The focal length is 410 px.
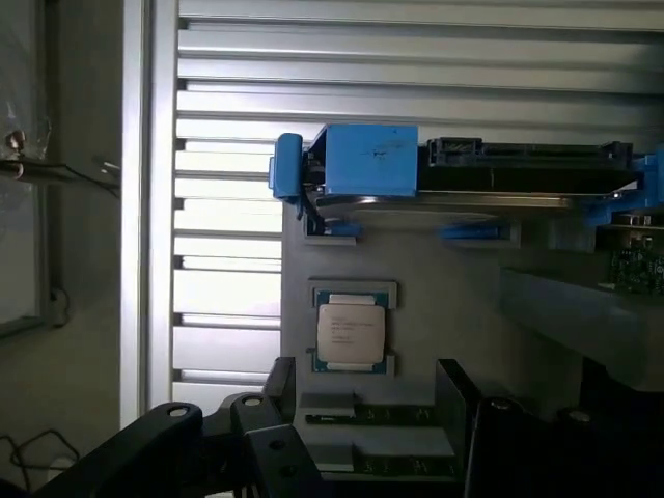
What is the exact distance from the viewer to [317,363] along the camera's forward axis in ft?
0.87

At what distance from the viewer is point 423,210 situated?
0.461ft

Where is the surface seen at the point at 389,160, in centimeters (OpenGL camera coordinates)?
(1.6, 2.6, -11.4)

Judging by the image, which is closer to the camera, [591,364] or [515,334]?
[591,364]

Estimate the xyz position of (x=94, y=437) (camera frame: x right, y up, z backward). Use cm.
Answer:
(-66.1, -51.3, -112.9)

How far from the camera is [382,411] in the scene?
0.27m

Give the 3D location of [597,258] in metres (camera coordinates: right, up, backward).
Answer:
(0.173, -0.003, -0.262)

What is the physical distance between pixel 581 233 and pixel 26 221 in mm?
1189

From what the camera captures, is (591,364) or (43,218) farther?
(43,218)

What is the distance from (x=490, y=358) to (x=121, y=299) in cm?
25.4

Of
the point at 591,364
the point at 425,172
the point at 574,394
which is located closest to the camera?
the point at 425,172

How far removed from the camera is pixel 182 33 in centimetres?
27.2

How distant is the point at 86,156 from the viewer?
3.523 feet

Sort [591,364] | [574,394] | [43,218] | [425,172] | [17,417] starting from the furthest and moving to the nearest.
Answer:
[17,417], [43,218], [574,394], [591,364], [425,172]

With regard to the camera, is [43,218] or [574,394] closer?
[574,394]

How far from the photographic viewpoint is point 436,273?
269 mm

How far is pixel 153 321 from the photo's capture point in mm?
283

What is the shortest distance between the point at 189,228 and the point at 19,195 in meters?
0.98

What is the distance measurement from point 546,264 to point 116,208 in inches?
42.93

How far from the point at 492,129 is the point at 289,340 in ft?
0.64

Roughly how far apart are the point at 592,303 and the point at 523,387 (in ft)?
0.43

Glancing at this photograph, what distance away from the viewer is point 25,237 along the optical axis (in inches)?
39.53

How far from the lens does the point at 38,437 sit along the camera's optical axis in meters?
1.14
